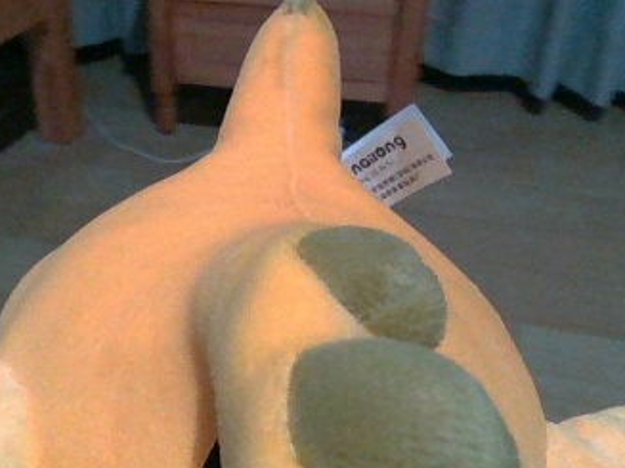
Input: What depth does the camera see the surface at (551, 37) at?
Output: roughly 1.437 meters
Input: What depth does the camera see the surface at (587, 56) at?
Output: roughly 1.464 meters
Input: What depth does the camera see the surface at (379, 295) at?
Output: roughly 0.074 meters
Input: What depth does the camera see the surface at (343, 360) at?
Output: roughly 0.066 meters
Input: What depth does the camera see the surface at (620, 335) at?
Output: roughly 0.953 meters
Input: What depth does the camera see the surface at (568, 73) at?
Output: roughly 1.495 meters
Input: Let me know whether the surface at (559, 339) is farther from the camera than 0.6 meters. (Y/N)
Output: Y
